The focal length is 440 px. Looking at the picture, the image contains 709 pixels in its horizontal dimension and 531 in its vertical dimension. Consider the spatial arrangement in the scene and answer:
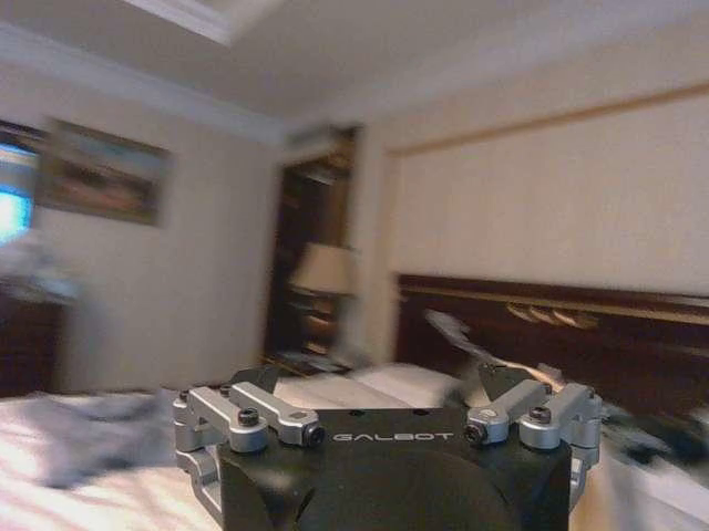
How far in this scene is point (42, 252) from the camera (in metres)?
2.619

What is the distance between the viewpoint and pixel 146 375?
339.0 cm

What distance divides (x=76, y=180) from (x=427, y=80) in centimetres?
252.0

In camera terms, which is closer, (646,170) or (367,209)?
(646,170)

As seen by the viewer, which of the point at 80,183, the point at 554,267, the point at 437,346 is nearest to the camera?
the point at 554,267

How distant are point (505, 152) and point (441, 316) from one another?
966mm

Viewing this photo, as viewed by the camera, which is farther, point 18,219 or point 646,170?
point 18,219

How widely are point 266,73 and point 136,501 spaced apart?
2.849 meters

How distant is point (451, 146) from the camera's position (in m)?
2.645

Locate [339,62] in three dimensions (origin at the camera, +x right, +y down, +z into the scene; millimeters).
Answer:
(-110, -1347, 2800)

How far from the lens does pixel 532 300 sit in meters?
2.052

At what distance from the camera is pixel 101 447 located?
3.315 feet

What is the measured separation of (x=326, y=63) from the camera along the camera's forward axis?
9.295 ft

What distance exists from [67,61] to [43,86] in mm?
244

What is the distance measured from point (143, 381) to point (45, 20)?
250.3 centimetres

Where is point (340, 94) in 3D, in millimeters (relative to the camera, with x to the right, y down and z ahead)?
(-120, -1334, 3280)

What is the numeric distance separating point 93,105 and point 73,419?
2.667 m

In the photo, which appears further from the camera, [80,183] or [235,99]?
[235,99]

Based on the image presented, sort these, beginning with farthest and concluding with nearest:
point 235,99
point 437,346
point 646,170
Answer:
point 235,99
point 437,346
point 646,170

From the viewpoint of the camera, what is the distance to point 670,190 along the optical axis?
5.600 ft

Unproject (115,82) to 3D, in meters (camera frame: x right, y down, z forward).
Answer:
(-1.764, -1.386, 3.168)

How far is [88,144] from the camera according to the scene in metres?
3.079

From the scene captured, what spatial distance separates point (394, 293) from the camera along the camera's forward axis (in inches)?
113.99
